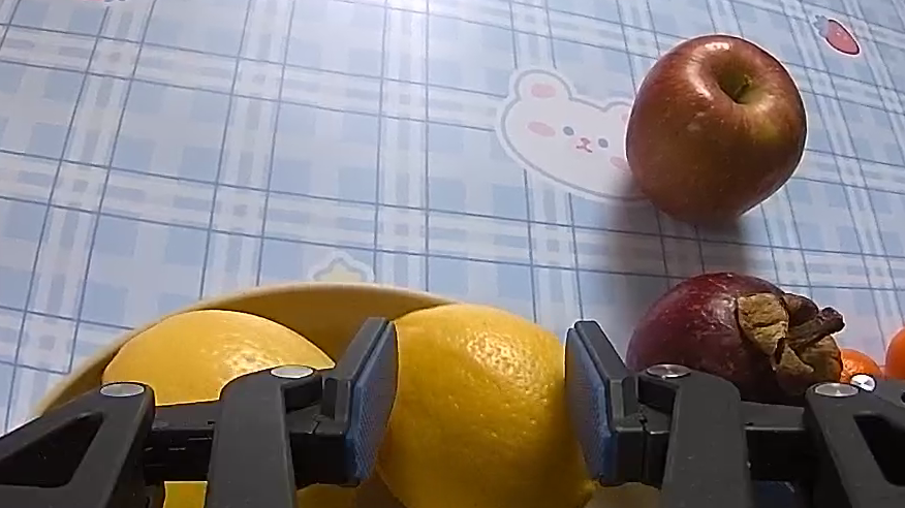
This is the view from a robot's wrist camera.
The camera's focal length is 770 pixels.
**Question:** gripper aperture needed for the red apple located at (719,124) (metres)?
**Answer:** Around 0.06 metres, I'd say.

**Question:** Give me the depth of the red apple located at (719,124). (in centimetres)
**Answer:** I'd estimate 23 centimetres.

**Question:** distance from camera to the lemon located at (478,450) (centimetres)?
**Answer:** I'd estimate 14 centimetres.

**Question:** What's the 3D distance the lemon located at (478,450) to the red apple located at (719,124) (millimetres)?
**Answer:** About 136 millimetres, straight-line.

